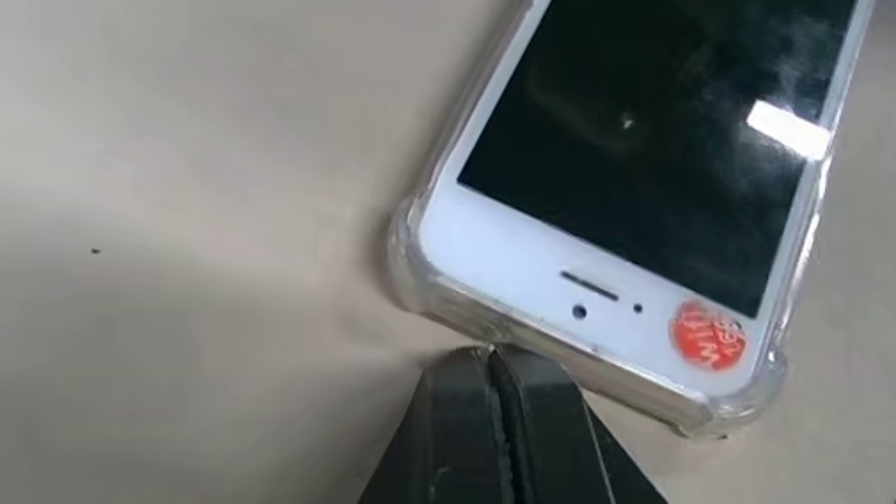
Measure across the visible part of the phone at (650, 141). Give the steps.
True span ≈ 5.8 cm
Endpoints: (469, 94), (824, 186)
Apparent span = √((824 − 469)² + (186 − 94)²) = 367 px
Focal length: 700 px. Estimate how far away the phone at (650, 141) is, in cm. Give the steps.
Depth = focal length × true span ÷ apparent span = 700 × 5.8 ÷ 367 = 11.1 cm
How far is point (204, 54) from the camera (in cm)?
11.2
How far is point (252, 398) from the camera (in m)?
0.092
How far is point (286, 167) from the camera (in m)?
0.106
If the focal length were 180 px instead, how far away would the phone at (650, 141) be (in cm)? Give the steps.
Depth = focal length × true span ÷ apparent span = 180 × 5.8 ÷ 367 = 2.8 cm
